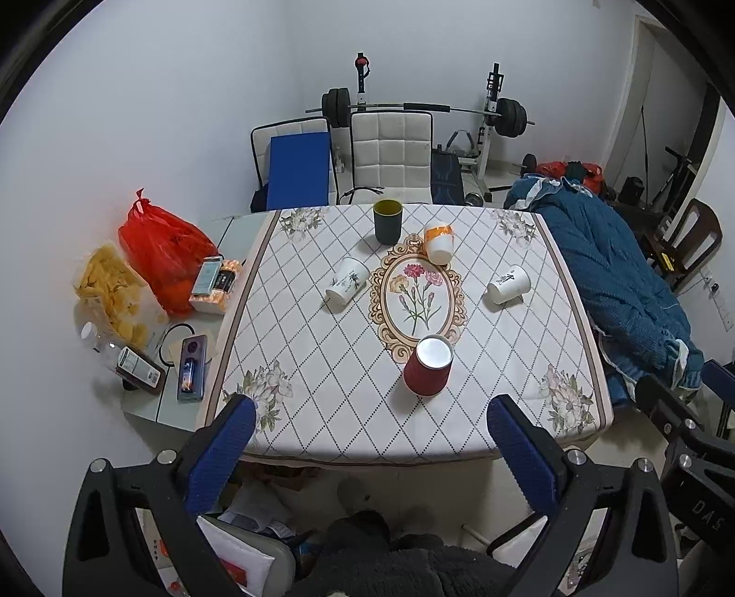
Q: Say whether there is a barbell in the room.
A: Yes, there is.
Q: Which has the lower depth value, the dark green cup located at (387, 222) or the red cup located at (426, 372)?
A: the red cup
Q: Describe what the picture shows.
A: Two gripper arms reach toward a table with a patterned cloth and five scattered cups, with a barbell on a rack, chairs and household clutter around it.
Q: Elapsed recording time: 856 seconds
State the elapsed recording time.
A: The elapsed recording time is 856 seconds.
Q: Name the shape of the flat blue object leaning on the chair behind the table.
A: Rectangular
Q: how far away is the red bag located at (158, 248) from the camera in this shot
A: 56.3 centimetres
